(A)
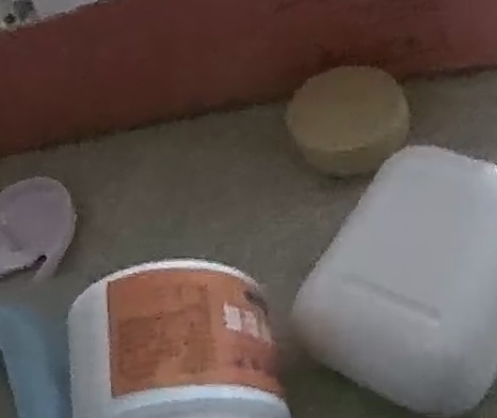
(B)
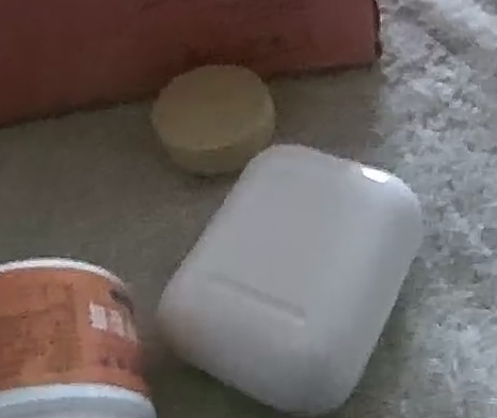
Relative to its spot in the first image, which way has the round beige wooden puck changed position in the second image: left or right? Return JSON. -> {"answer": "left"}
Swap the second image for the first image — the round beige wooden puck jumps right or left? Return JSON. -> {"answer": "right"}
